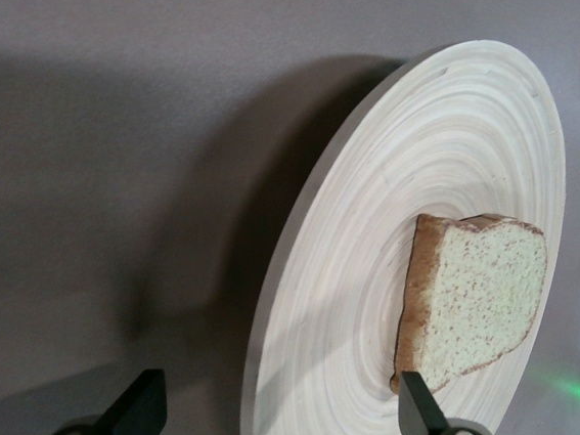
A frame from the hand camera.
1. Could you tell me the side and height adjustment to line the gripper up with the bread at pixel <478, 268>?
right 0.121 meters; up 0.039 meters
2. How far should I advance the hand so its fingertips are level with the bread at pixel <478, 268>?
0.097 meters
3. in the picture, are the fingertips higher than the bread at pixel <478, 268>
no
